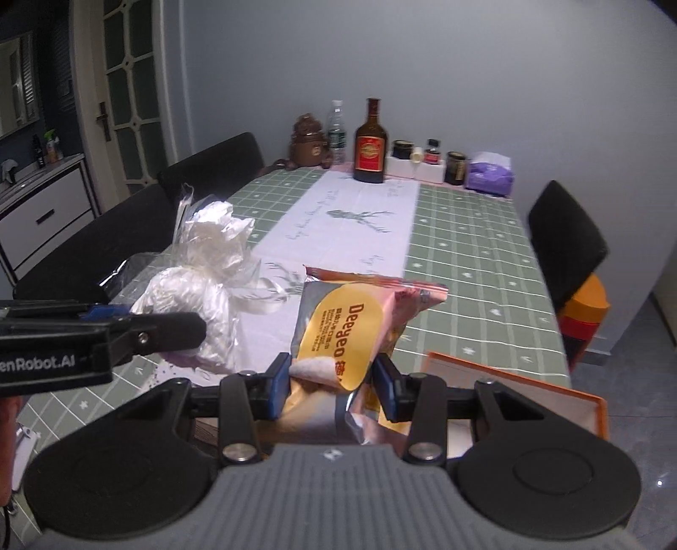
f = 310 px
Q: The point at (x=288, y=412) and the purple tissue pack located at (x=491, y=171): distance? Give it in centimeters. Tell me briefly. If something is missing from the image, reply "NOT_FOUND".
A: That's roughly 98.6 centimeters.
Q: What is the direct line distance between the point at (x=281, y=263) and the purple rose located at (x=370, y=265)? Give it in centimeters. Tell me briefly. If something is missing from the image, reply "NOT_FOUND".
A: NOT_FOUND
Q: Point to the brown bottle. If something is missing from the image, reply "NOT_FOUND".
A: (x=371, y=142)
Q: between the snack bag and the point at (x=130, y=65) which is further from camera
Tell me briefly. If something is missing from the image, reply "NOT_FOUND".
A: The point at (x=130, y=65) is deeper.
